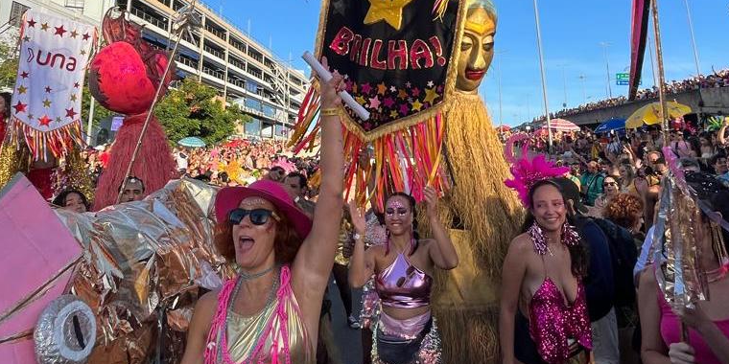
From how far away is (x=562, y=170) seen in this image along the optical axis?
2.81 m

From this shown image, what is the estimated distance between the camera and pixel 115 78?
3492 mm

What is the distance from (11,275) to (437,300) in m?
2.37

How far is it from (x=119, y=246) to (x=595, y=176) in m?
7.61

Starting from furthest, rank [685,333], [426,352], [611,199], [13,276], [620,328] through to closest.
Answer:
[611,199] → [620,328] → [426,352] → [685,333] → [13,276]

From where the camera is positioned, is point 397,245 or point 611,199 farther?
point 611,199

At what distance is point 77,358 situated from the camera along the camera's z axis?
1.27 meters

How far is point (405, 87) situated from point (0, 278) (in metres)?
2.28

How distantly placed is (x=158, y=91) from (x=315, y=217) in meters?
2.27

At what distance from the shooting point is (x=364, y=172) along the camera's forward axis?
3221 millimetres

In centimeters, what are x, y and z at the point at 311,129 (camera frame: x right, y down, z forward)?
(-35, -35, 317)

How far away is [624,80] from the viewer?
3804cm

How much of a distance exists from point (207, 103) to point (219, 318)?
33.0m

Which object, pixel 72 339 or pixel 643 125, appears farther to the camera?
pixel 643 125

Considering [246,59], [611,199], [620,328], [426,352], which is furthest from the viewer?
[246,59]

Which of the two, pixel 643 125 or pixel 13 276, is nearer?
pixel 13 276

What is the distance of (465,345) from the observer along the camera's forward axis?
2.97 meters

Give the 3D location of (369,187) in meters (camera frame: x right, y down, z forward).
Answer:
(0.04, 0.04, 3.26)

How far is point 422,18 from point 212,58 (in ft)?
173

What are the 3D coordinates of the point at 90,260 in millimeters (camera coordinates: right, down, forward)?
(-876, 251, 1537)

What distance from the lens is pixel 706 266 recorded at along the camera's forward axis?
5.53ft

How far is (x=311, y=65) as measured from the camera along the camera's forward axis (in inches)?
59.0

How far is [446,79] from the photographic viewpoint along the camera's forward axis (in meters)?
2.88
